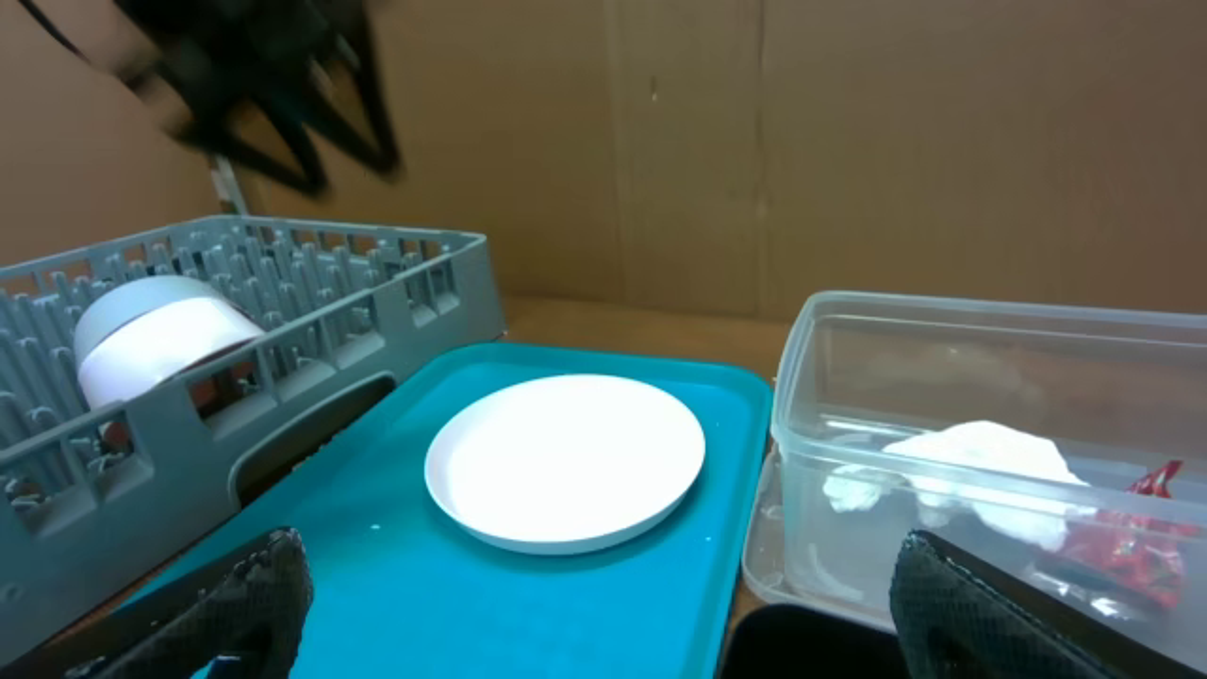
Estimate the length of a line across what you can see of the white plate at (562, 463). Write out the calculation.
True size ≈ 18.2 cm
Opposite edges: (427, 464), (700, 464)
Size in pixels = 700 - 427 = 273 px
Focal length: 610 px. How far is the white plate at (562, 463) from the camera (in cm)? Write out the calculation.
Distance = focal length × true size / size in pixels = 610 × 18.2 / 273 = 40.7 cm
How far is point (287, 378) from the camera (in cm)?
46.1
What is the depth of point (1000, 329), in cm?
37.6
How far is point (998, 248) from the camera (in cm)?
51.6
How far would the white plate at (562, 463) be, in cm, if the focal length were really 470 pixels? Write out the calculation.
Distance = focal length × true size / size in pixels = 470 × 18.2 / 273 = 31.3 cm
